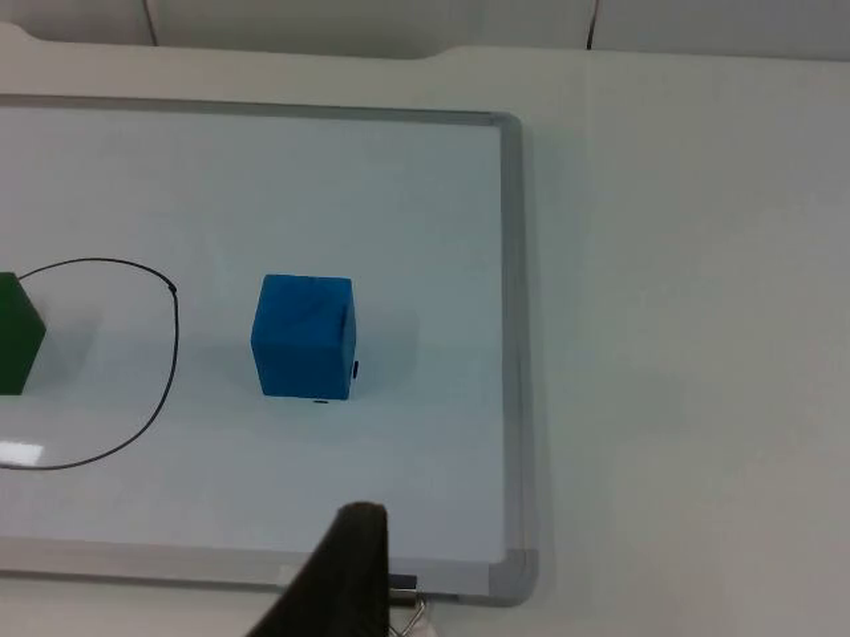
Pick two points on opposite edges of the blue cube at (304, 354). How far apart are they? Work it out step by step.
True size ≈ 6.9 cm
Endpoints: (304, 276), (304, 398)
Size in pixels = 398 - 276 = 122 px
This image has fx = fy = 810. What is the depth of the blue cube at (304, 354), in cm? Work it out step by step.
Distance = focal length × true size / size in pixels = 810 × 6.9 / 122 = 45.8 cm
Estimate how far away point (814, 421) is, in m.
0.460
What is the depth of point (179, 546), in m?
0.405
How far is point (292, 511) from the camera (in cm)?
41.7
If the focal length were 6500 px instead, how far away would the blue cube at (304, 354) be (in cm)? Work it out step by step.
Distance = focal length × true size / size in pixels = 6500 × 6.9 / 122 = 367.6 cm
